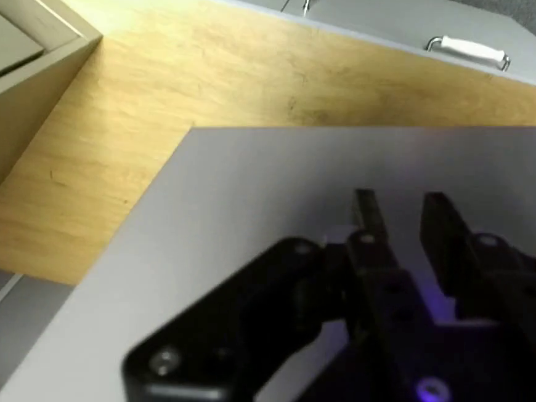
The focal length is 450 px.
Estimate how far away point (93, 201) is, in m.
0.813
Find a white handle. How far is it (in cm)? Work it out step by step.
Location: (474, 50)
Edge pixels: (430, 41), (510, 62)
Span in the image = sqrt((510 - 430)^2 + (62 - 41)^2) = 83 px
Actual span ≈ 13.8 cm
Depth = focal length * actual span / span in the image = 450 * 13.8 / 83 = 74.8 cm
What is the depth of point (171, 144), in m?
0.739
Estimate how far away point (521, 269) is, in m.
0.111
